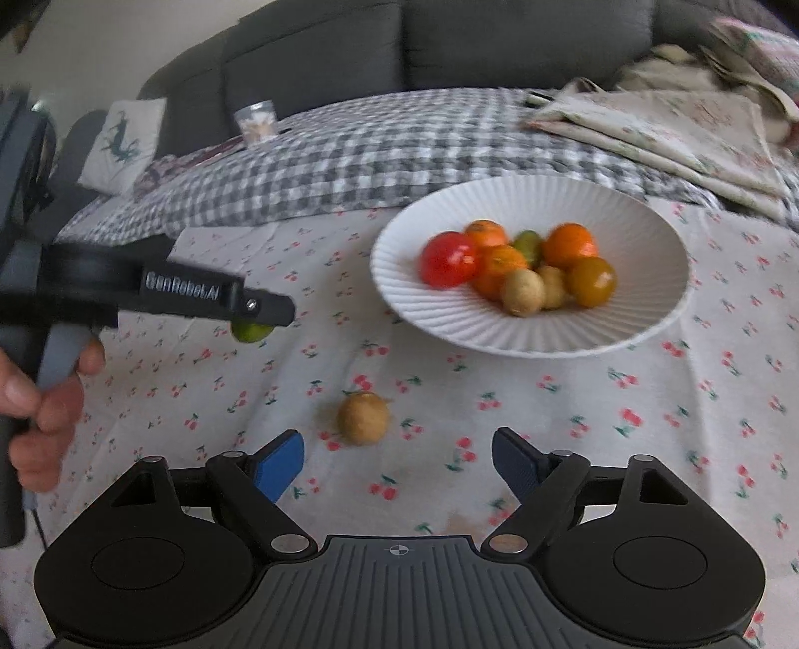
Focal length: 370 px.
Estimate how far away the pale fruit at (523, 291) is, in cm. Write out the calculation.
Physical size ≈ 2.7 cm
Opposite edges: (523, 268), (523, 316)
Apparent size = 316 - 268 = 48 px
Distance from the camera = focal length * physical size / apparent size = 370 * 2.7 / 48 = 20.8 cm
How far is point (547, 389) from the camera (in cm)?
18.9
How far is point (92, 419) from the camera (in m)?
0.258
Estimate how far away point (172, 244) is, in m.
0.483
